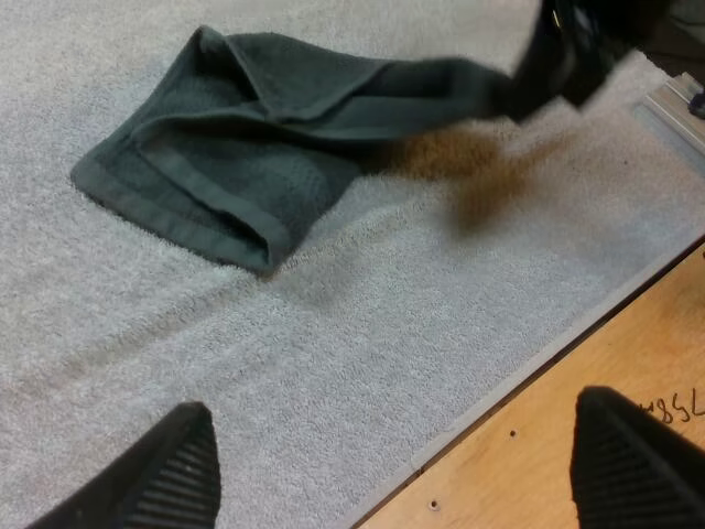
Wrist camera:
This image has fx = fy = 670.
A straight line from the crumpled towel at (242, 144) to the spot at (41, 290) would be 16.3 centimetres long.
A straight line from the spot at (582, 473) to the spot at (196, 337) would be 30.8 centimetres long.
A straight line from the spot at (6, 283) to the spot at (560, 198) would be 38.4 centimetres long.
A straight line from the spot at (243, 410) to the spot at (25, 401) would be 10.7 centimetres long.
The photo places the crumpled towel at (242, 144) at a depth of 46.2 centimetres.
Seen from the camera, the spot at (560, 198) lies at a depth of 52.2 centimetres.
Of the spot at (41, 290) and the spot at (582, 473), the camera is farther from the spot at (41, 290).
